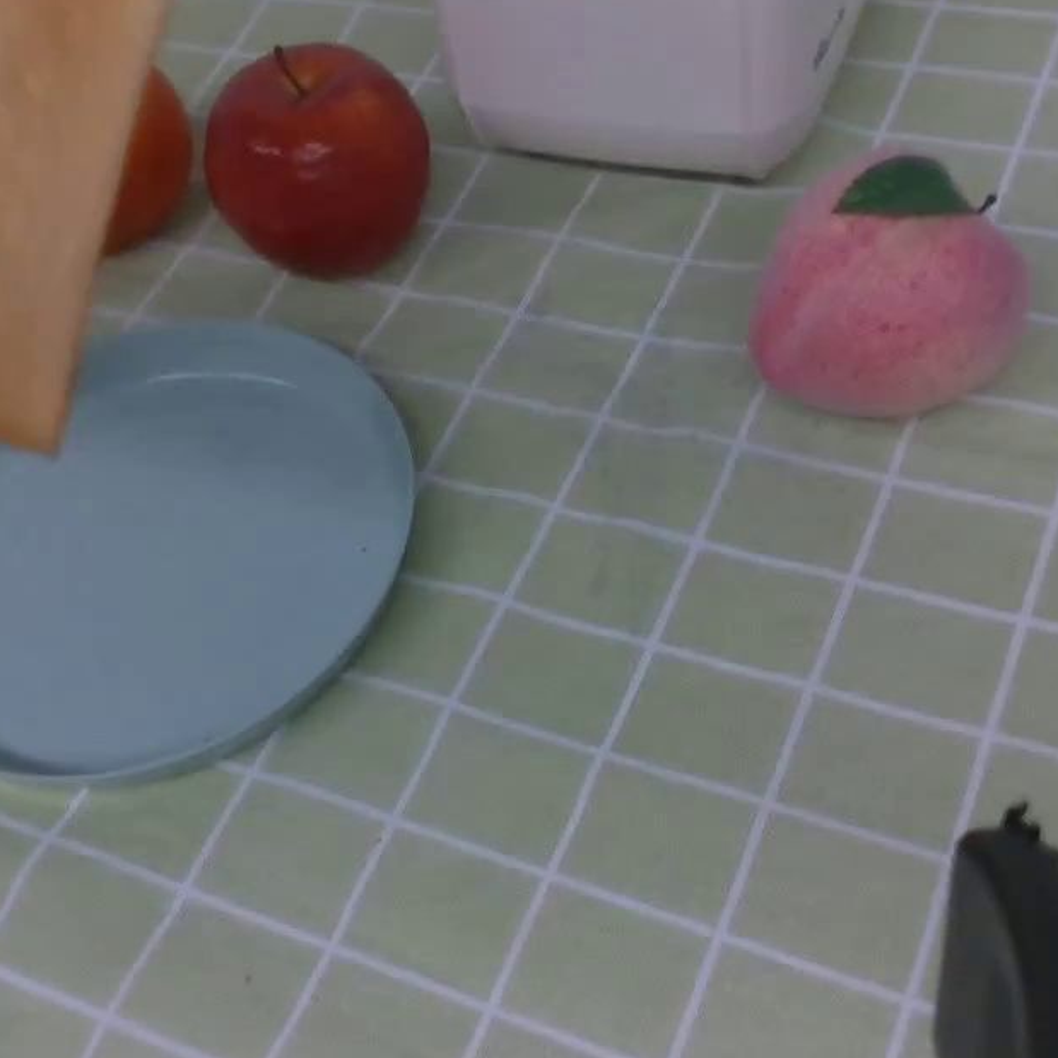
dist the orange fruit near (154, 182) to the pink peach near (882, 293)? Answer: Close to 28.9 cm.
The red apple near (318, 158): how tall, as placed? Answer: Its top is 7.0 cm up.
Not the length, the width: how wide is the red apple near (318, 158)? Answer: Roughly 8.0 cm.
